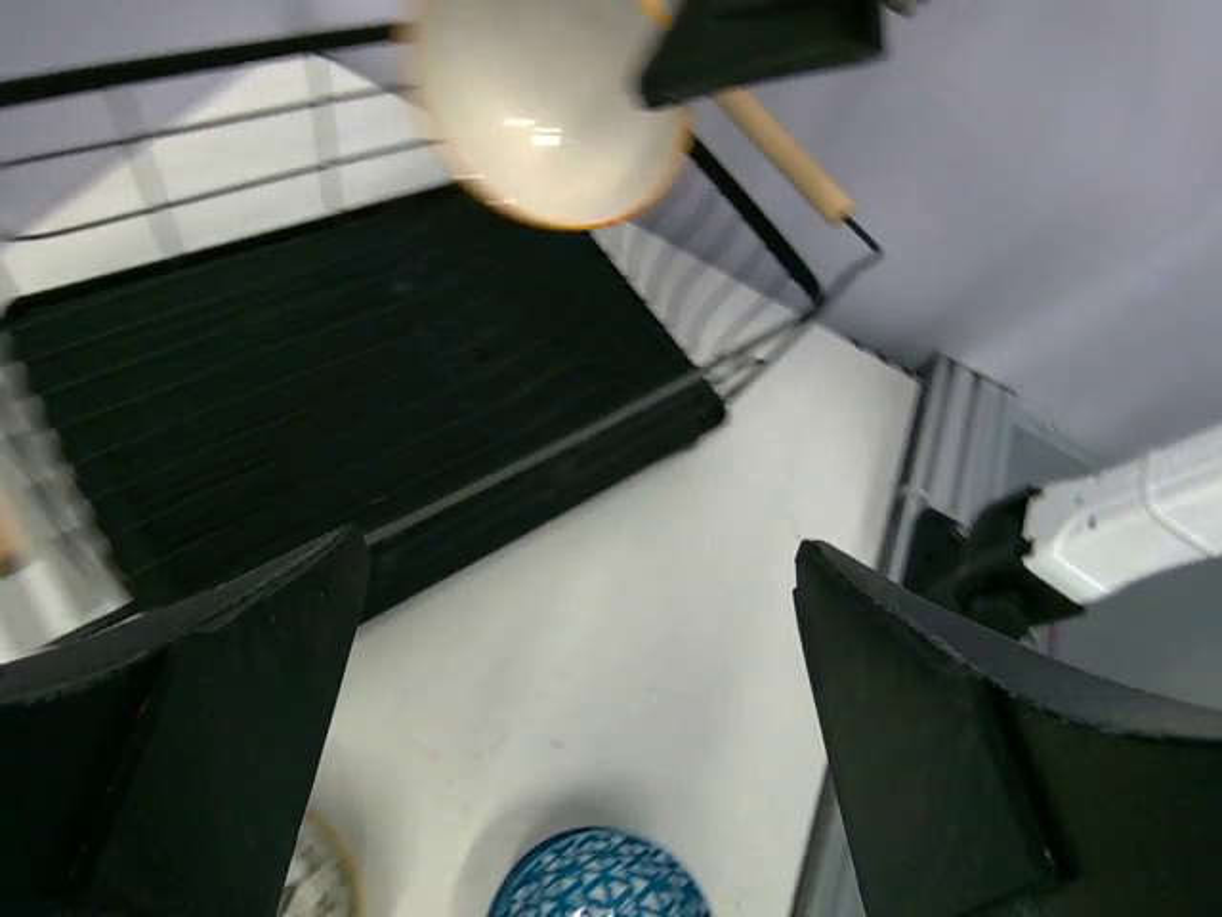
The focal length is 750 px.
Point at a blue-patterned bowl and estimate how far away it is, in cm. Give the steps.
Pixel: (587, 870)
Opposite edges: (510, 872), (686, 872)
Size in the image = 686 - 510 = 176 px
Physical size ≈ 9.5 cm
Distance = focal length * physical size / size in the image = 750 * 9.5 / 176 = 40.5 cm
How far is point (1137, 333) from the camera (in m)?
0.655
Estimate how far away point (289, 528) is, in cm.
46.8
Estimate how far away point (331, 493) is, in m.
0.486
